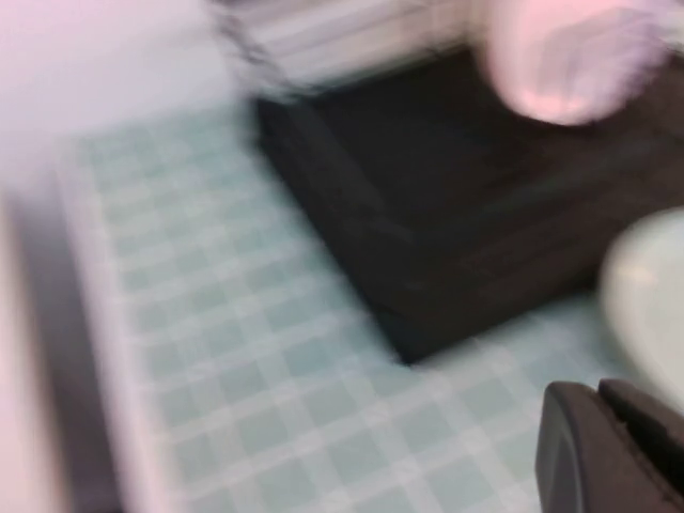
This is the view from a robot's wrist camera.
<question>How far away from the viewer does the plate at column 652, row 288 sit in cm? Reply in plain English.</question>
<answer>Seen from the camera, the plate at column 652, row 288 lies at a depth of 45.0 cm.</answer>
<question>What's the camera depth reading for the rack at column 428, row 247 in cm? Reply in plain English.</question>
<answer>The range from the camera to the rack at column 428, row 247 is 49.9 cm.</answer>
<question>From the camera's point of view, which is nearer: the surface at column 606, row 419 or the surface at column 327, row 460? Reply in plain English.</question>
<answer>When the surface at column 606, row 419 and the surface at column 327, row 460 are compared by distance to the camera, the closer is the surface at column 606, row 419.</answer>
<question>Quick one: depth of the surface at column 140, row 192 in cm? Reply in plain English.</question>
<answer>By my estimate, the surface at column 140, row 192 is 57.5 cm from the camera.</answer>
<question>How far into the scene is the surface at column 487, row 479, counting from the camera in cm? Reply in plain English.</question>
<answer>Looking through the camera, the surface at column 487, row 479 is about 38.6 cm away.</answer>
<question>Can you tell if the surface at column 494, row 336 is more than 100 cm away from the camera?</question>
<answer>no</answer>
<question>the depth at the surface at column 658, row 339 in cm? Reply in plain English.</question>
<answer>The camera depth at the surface at column 658, row 339 is 42.6 cm.</answer>
